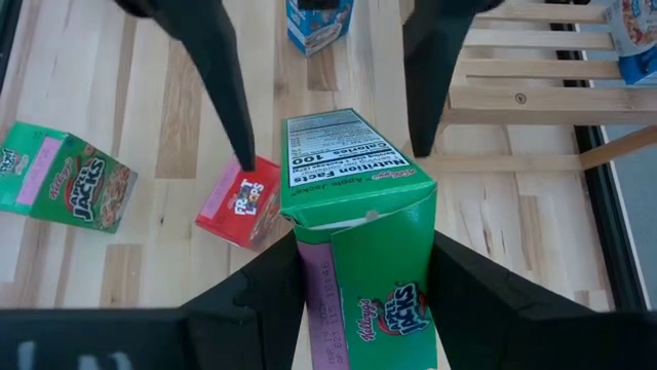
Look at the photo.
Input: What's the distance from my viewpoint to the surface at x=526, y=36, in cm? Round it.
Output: 27 cm
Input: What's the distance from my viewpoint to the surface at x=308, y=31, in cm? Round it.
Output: 39 cm
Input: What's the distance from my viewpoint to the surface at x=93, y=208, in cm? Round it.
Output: 32 cm
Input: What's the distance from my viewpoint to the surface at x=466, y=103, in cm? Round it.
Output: 25 cm
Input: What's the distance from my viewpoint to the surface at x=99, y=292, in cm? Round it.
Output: 35 cm
